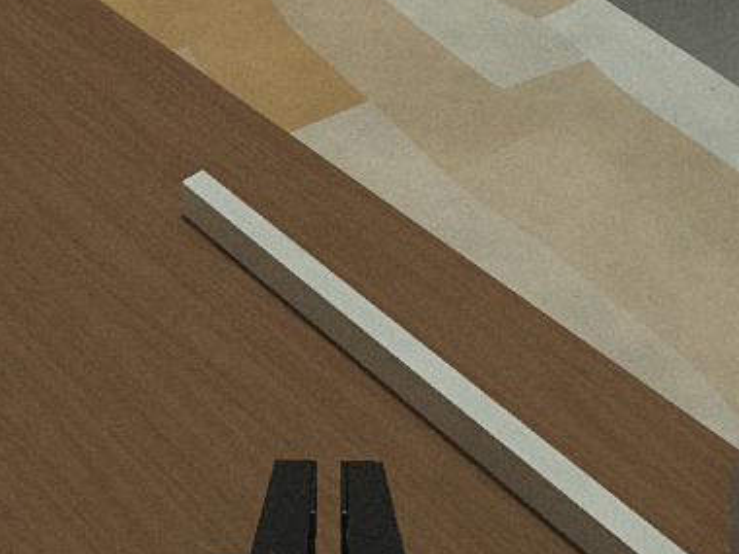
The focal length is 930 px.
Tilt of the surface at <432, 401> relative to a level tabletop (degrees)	89
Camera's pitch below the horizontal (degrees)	48
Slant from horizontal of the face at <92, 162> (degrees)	0
